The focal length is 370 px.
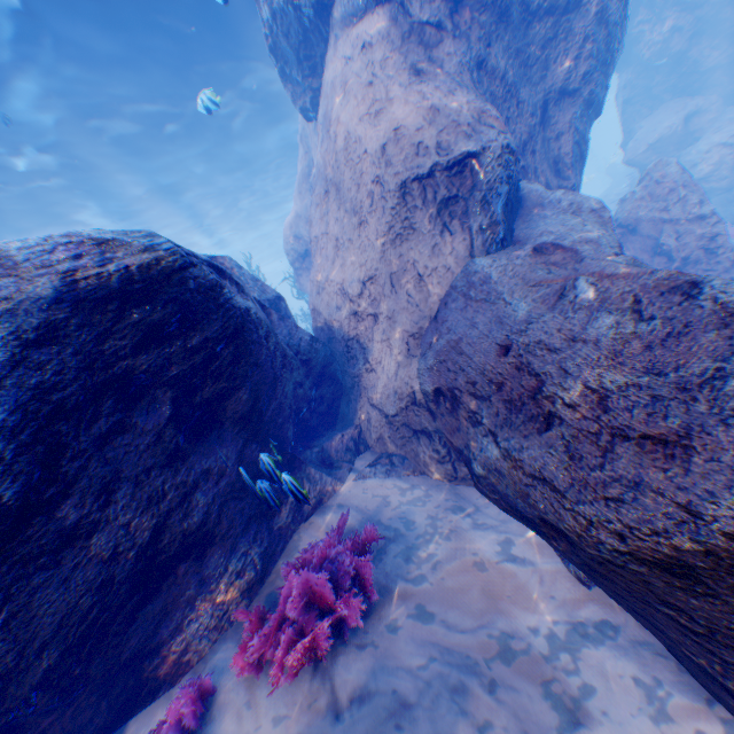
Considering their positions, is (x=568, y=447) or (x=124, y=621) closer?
(x=568, y=447)

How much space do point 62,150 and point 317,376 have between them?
14.4 meters

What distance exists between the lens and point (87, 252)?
2.95 meters

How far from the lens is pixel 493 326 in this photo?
4020mm

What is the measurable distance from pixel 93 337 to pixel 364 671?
11.6 feet

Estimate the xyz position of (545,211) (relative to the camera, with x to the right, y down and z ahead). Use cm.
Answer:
(299, -260, 614)

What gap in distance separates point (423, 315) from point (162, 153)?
54.6ft

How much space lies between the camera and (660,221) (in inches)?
365

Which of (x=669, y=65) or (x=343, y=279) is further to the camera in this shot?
(x=669, y=65)

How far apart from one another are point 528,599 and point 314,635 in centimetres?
208

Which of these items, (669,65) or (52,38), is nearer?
(52,38)

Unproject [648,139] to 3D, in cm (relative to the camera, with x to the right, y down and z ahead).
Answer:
(1242, -1004, 1619)

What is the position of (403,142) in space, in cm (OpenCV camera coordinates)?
(56, -346, 566)

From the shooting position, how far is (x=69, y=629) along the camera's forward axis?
2863mm

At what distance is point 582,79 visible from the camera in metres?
7.79

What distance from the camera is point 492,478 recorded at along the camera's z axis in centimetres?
347

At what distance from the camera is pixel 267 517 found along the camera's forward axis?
179 inches

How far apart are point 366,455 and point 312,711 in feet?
11.4

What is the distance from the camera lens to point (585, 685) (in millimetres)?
2889

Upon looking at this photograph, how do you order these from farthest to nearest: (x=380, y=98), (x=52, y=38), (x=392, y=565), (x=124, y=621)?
1. (x=52, y=38)
2. (x=380, y=98)
3. (x=392, y=565)
4. (x=124, y=621)

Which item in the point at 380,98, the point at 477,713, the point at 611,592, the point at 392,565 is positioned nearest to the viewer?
the point at 477,713

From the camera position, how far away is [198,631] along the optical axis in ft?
12.3

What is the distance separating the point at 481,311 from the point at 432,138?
9.91 feet
